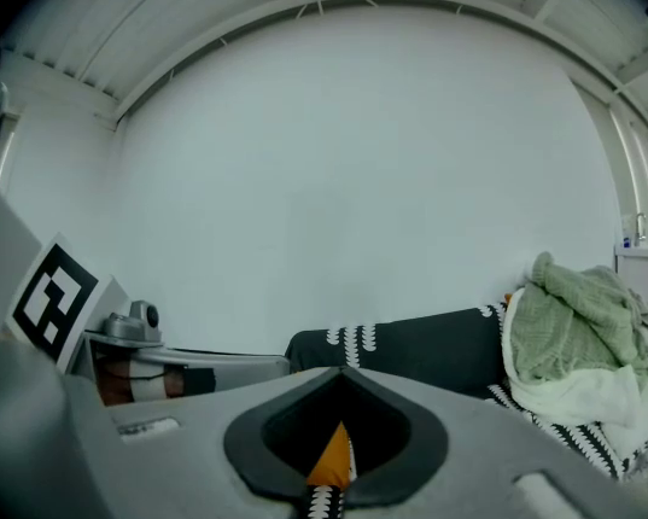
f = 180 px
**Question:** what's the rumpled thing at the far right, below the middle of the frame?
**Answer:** It's a green textured blanket, bunched up with a white fabric side showing.

**Question:** Quick check: how far is the throw @ <406, 347> from the spot at pixel <344, 273>, in meters?
**Answer:** 0.331

**Question:** Nearer to camera: the spot at pixel <243, 165>, or the throw @ <406, 347>?
**Answer:** throw @ <406, 347>

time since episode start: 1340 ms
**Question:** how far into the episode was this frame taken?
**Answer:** 1340 ms in

**Question:** Tell me the distance from the camera to the spot at pixel <344, 273>. I need it in meters.
**Answer:** 0.643

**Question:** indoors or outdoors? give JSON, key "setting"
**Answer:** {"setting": "indoors"}

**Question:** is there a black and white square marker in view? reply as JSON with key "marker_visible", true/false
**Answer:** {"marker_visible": true}

